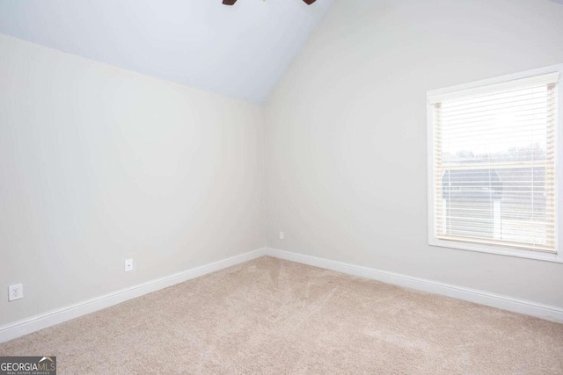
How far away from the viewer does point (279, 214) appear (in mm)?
4273

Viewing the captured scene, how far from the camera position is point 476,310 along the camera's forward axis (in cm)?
254

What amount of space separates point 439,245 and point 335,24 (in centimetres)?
278

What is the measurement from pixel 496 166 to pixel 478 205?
375 millimetres

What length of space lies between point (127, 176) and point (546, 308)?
12.6 feet

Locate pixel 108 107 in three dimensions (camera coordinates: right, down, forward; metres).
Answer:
(-1.61, -0.74, 2.73)

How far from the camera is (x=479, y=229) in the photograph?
2.71 m

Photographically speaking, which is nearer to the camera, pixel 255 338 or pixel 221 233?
pixel 255 338

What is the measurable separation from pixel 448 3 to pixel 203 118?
2.79m

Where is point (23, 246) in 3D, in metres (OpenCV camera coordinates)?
(-1.99, 0.46, 2.27)

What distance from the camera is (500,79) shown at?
98.2 inches

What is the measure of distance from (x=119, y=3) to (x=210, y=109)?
1.46m

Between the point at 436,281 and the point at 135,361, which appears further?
the point at 436,281

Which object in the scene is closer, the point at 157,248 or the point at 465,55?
the point at 465,55

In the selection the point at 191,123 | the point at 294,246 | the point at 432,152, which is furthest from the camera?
the point at 294,246

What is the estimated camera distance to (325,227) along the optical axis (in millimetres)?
3770

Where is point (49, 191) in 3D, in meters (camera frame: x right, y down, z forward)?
(-1.89, 0.03, 2.39)

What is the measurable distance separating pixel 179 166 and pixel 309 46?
2.25 metres

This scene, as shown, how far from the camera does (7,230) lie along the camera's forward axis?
7.17 feet

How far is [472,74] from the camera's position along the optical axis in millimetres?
2631

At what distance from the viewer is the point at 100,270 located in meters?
2.71

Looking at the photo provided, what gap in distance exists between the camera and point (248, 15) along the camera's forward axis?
3.11m

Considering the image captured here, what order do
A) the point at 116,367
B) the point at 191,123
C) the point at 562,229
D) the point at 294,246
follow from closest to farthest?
the point at 116,367, the point at 562,229, the point at 191,123, the point at 294,246
